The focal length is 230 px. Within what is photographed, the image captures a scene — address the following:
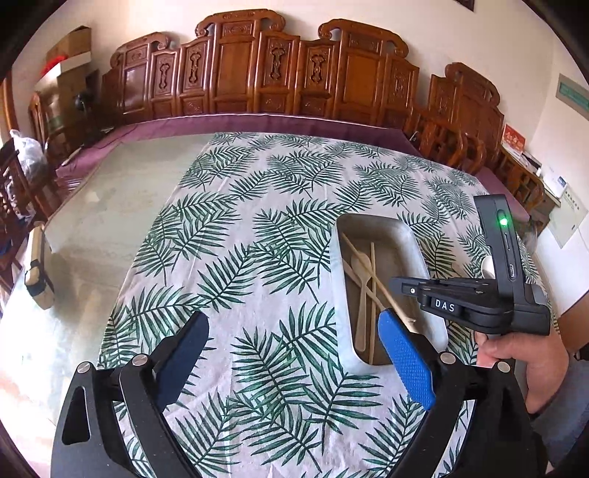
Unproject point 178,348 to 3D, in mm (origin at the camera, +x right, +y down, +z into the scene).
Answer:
(-49, 42, 81)

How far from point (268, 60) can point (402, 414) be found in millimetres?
1437

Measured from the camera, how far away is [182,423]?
165 mm

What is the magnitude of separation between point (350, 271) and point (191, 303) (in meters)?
0.213

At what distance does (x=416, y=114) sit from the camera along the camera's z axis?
958mm

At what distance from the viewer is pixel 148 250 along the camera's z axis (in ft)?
1.000

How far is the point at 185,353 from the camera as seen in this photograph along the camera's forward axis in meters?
0.085

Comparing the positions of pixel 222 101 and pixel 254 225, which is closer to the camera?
pixel 254 225

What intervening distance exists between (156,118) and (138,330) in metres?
1.432

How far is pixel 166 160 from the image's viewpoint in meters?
0.483

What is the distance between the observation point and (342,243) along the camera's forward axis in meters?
0.329

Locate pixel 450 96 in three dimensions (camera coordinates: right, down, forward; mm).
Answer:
(976, -965, 909)

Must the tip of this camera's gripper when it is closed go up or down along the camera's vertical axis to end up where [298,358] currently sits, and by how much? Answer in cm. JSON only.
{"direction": "down", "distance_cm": 8.6}

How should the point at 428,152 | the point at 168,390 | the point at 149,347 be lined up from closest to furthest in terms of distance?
1. the point at 168,390
2. the point at 149,347
3. the point at 428,152

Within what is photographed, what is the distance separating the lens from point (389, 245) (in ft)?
1.130

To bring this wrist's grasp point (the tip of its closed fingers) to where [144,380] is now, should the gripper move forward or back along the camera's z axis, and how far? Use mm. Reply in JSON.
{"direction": "back", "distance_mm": 71}

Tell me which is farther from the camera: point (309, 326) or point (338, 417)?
point (309, 326)

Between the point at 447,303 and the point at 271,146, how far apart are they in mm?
539

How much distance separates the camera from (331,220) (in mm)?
379

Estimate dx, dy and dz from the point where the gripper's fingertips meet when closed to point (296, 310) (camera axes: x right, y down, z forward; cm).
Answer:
(0.3, 3.8, 14.0)

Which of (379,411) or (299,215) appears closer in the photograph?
(379,411)

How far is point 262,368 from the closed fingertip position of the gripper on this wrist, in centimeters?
13.4

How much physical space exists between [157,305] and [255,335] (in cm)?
13.8

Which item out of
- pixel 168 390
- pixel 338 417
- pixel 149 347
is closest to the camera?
pixel 168 390

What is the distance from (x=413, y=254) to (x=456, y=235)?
206mm

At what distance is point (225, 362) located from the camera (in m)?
0.220

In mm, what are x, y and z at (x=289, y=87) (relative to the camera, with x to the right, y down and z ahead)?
(-24, -885, 997)
